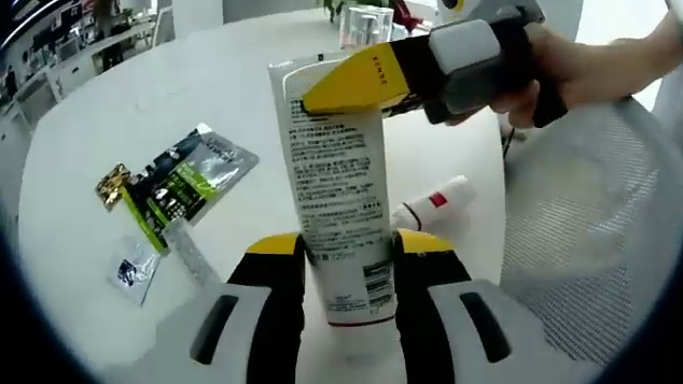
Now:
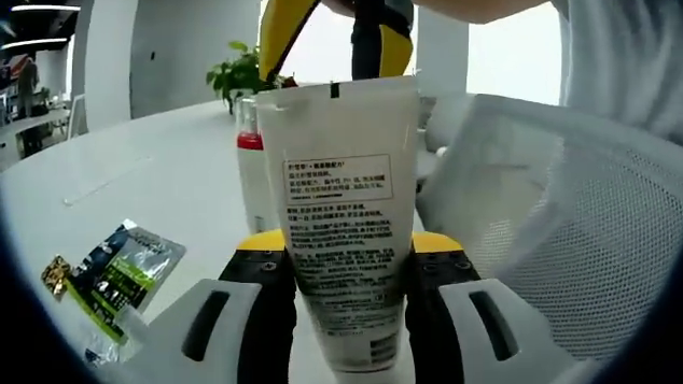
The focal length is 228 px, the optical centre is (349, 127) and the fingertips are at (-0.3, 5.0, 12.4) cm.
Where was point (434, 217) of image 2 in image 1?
[519, 179]
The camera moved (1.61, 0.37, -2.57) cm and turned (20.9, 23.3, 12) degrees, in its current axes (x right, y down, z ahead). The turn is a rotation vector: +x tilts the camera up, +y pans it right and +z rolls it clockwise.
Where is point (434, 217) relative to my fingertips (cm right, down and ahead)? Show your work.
Match in image 1: (519, 179)
Lens distortion: too large to triangulate
Estimated depth ≈ 28.8 cm
Right of the camera ≈ 12.0 cm
Down from the camera ≈ 12.7 cm
Offset = (right, down, depth) − fingertips = (12.0, 12.7, 28.8) − (-0.3, 5.0, 12.4) = (12.3, 7.7, 16.4) cm
Would the fingertips close on that exact spot? no
